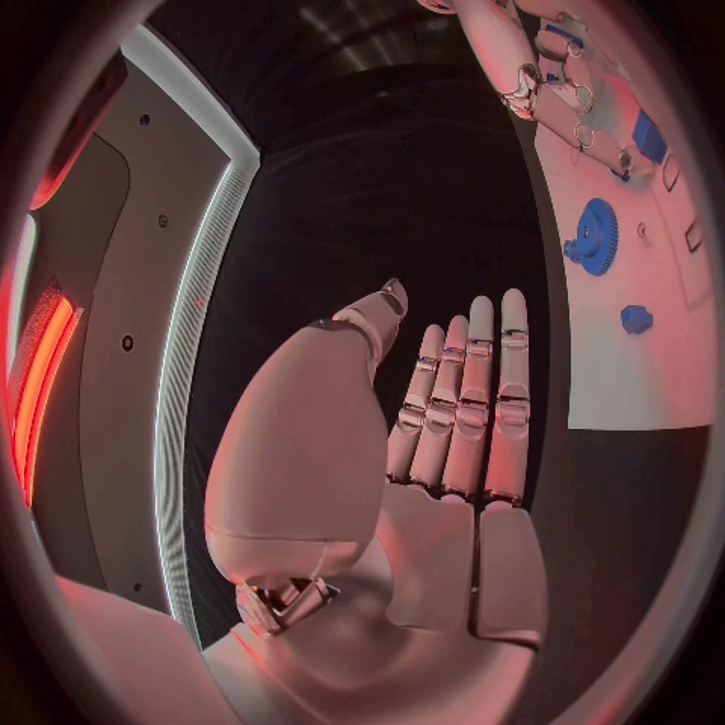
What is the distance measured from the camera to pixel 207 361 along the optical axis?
3.119 feet

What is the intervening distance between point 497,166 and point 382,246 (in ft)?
1.950

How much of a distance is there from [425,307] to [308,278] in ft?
1.546

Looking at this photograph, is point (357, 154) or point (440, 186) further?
point (357, 154)

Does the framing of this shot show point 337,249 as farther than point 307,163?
No

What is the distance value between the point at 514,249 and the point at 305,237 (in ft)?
2.763

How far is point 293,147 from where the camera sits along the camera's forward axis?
1.089m

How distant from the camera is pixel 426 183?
688mm

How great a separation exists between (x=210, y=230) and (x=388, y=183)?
3.777 feet

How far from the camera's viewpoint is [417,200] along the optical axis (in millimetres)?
687

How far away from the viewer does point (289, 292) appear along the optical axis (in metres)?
0.812

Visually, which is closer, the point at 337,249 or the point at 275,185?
the point at 337,249

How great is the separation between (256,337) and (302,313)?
0.266 metres

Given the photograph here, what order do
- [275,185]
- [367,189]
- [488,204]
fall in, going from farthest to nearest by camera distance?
[275,185]
[367,189]
[488,204]

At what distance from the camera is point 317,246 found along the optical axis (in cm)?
80.4

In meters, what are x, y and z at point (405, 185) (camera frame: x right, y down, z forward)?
(0.163, -0.590, 0.718)

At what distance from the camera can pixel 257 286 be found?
0.897 meters

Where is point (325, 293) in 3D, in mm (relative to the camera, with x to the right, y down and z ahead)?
(-154, -208, 745)

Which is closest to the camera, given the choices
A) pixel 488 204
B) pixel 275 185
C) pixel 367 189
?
pixel 488 204

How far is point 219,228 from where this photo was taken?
41.17 inches

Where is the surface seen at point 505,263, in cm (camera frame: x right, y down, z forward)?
(45.4, -25.9, 54.6)

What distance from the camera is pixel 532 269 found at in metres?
0.509

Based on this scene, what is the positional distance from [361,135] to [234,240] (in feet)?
3.088
